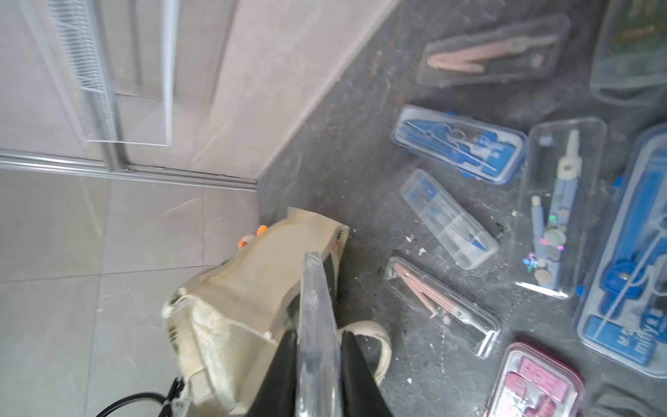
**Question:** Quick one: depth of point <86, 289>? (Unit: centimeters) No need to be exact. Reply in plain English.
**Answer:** Point <86, 289> has a depth from the camera of 62 cm.

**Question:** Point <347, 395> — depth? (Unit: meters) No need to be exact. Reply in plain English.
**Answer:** Point <347, 395> lies at roughly 0.07 m from the camera.

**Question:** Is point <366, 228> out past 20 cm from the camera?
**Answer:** Yes.

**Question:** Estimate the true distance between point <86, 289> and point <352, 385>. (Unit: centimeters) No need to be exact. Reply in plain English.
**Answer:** distance from point <86, 289> to point <352, 385> is roughly 87 cm

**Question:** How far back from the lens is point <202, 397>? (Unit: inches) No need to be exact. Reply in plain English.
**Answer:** In camera coordinates, point <202, 397> has a depth of 14 in.

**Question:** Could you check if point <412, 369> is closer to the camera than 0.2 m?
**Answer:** No.

